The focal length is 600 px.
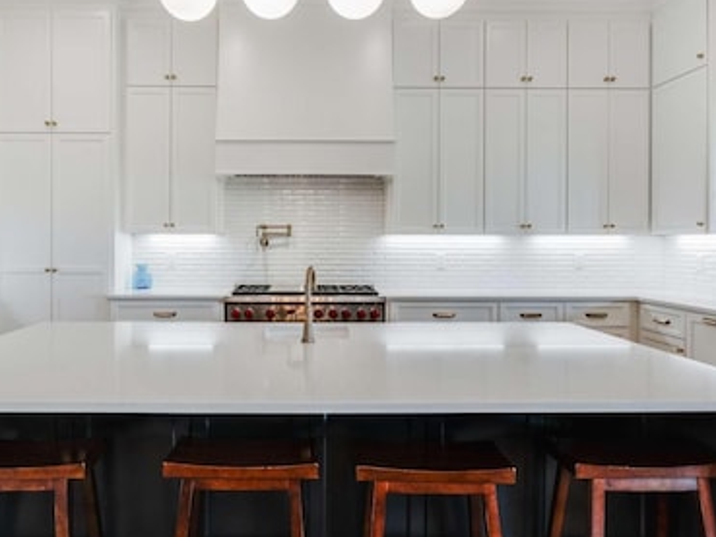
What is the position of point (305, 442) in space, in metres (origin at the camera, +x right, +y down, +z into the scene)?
(-0.16, 0.51, 1.76)

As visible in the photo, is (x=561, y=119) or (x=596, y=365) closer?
(x=596, y=365)

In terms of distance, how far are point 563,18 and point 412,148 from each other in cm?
146

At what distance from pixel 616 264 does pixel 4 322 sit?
4.58 metres

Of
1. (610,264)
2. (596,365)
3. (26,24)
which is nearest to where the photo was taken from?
(596,365)

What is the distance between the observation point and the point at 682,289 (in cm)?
459

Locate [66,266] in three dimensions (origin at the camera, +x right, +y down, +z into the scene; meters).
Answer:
(-2.05, -0.02, 4.08)

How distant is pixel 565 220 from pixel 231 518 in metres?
3.43

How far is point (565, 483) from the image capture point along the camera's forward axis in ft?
5.98

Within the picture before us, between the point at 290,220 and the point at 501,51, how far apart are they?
200 cm

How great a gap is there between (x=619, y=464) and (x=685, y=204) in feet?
9.98

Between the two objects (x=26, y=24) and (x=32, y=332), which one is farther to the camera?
(x=26, y=24)

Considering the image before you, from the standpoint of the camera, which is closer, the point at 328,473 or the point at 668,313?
the point at 328,473

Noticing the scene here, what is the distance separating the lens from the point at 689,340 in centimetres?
382

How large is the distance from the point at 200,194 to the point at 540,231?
251 cm

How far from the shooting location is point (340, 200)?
4.66 m

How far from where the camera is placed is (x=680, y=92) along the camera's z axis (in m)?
4.14

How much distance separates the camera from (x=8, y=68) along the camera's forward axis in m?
4.00

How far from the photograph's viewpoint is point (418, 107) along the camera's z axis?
4.35m

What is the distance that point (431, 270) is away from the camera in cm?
474

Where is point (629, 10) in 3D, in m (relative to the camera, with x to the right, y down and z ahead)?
(1.96, -1.88, 4.40)

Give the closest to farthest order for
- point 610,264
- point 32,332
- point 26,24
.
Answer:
point 32,332 < point 26,24 < point 610,264

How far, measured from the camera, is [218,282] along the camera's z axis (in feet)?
15.1
